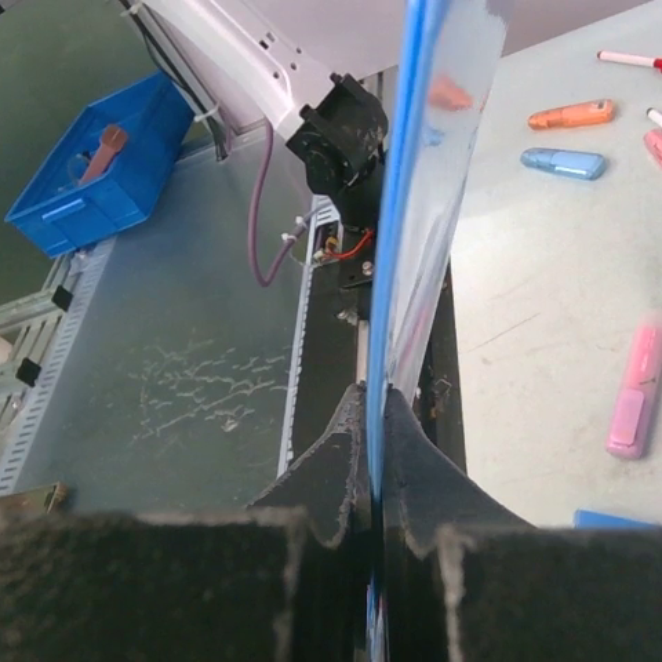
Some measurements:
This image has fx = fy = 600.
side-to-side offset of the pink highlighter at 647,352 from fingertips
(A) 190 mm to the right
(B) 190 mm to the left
A
